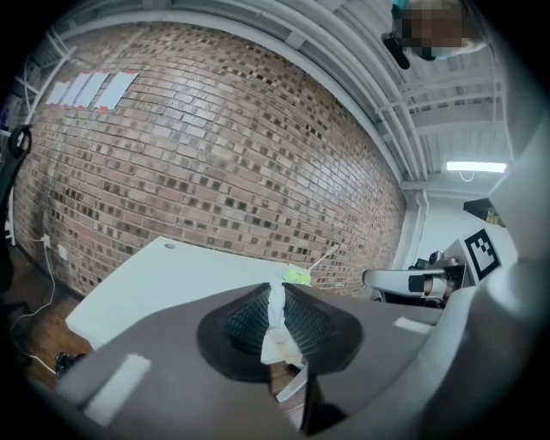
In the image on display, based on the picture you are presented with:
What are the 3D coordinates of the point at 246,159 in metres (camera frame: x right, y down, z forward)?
(-0.165, -0.342, 0.695)

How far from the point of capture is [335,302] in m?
0.067

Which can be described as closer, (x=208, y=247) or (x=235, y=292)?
(x=235, y=292)

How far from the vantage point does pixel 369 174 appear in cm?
126.8

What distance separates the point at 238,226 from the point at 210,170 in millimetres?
346

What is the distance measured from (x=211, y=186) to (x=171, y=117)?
0.465 meters

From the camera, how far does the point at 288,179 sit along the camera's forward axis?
2.712 ft

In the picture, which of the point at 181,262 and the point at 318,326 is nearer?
the point at 318,326

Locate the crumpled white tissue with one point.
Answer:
[278, 341]

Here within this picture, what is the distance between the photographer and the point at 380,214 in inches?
59.64

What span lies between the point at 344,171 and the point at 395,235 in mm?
2141

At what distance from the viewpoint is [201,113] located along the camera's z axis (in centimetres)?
54.4

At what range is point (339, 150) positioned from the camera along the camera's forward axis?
100.9cm

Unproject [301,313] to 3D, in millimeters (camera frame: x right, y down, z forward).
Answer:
(19, 68, 81)

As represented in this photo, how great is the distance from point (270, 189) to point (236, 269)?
49.3cm

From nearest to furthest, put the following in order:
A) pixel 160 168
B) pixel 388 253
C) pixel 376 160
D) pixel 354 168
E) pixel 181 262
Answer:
1. pixel 181 262
2. pixel 160 168
3. pixel 354 168
4. pixel 376 160
5. pixel 388 253

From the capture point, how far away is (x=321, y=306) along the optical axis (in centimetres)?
6.6

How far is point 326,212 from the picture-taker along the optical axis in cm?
101.6
